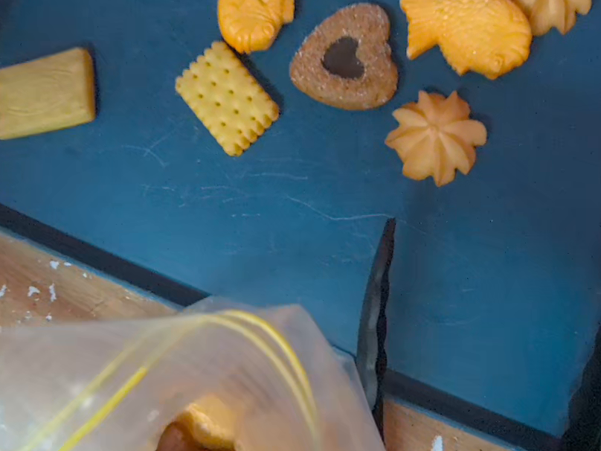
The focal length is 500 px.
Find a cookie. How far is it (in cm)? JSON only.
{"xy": [345, 71], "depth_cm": 24.3}
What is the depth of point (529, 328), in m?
0.232
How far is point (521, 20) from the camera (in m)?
0.228
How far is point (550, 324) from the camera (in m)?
0.232
